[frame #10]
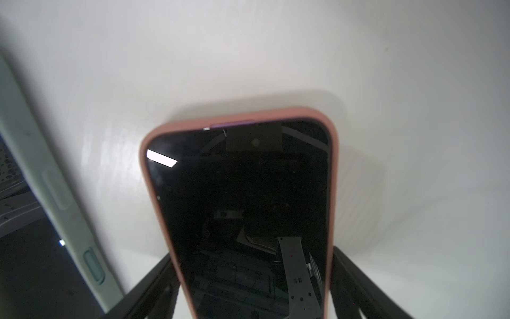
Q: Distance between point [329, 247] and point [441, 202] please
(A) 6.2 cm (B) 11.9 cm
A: A
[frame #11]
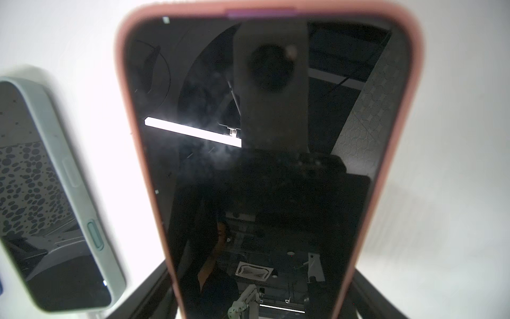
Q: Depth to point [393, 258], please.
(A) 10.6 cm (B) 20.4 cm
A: A
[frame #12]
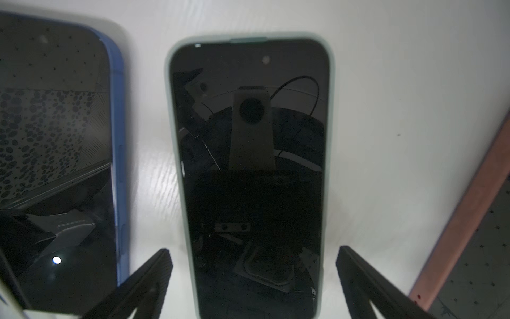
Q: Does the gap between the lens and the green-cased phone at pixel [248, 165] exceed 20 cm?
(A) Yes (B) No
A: B
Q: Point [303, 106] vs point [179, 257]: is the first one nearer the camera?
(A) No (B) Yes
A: B
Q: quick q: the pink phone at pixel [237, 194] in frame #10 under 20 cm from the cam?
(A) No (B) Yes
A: B
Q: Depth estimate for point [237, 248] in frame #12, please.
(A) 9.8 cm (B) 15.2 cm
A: A
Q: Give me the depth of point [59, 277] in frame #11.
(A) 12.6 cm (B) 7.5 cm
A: A
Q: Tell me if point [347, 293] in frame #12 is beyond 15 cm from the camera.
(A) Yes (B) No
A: B
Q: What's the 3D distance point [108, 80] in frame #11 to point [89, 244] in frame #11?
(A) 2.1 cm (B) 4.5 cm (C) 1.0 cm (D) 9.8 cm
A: D
